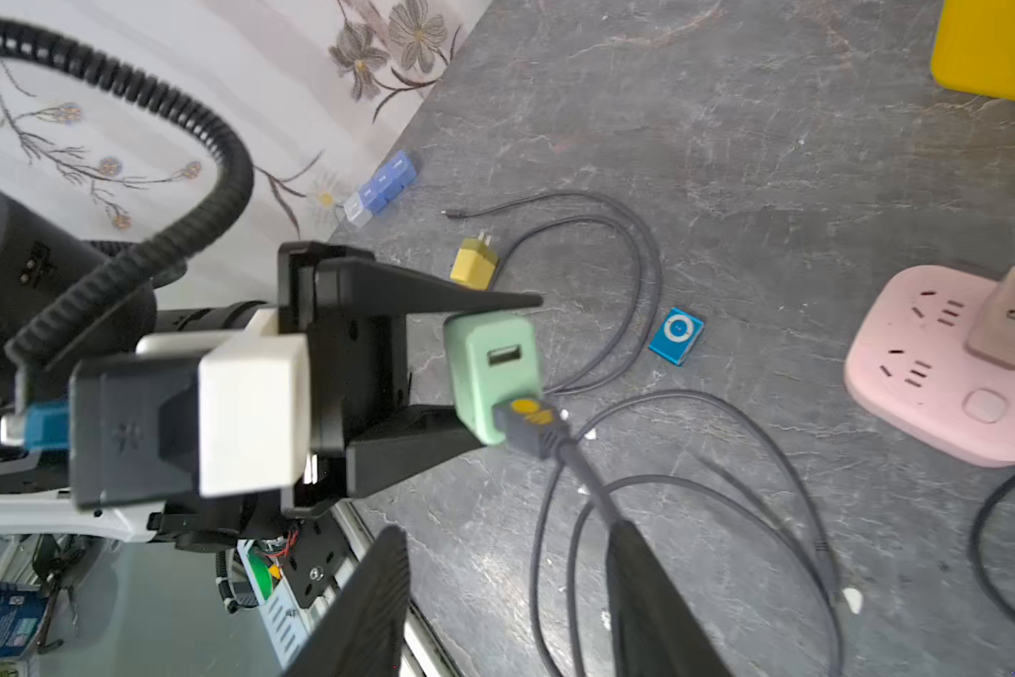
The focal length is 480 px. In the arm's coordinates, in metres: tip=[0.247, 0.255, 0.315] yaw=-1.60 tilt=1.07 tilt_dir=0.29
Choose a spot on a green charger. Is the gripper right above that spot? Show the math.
Green charger: pixel (490, 342)
Going straight down, the gripper lands at: (721, 576)
Gap right in the image ≈ -0.025 m
Gap up in the image ≈ 0.062 m
Image right, in the arm's axes = (cos(yaw), sin(yaw)) = (cos(-1.60), sin(-1.60)) = (-0.029, -1.000)
Image up, in the arm's axes = (-sin(yaw), cos(yaw)) = (1.000, -0.029)
Move = gap right × image right + gap up × image up = -0.025 × (-0.029, -1.000) + 0.062 × (1.000, -0.029) = (0.063, 0.023) m
Goal = tip + move = (0.247, 0.255) + (0.063, 0.023) = (0.310, 0.278) m
Length of the move = √(0.063² + 0.023²) = 0.067 m
Lined up (within 0.02 m)? 0.067 ≥ 0.02, so no
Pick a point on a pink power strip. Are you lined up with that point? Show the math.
Pink power strip: pixel (983, 412)
Going straight down, the gripper lands at: (721, 576)
Gap right in the image ≈ 0.158 m
Gap up in the image ≈ 0.076 m
Image right, in the arm's axes = (cos(yaw), sin(yaw)) = (cos(-1.60), sin(-1.60)) = (-0.029, -1.000)
Image up, in the arm's axes = (-sin(yaw), cos(yaw)) = (1.000, -0.029)
Move = gap right × image right + gap up × image up = 0.158 × (-0.029, -1.000) + 0.076 × (1.000, -0.029) = (0.071, -0.160) m
Goal = tip + move = (0.247, 0.255) + (0.071, -0.160) = (0.318, 0.095) m
Length of the move = √(0.071² + (-0.160)²) = 0.175 m
Lined up (within 0.02 m)? 0.175 ≥ 0.02, so no
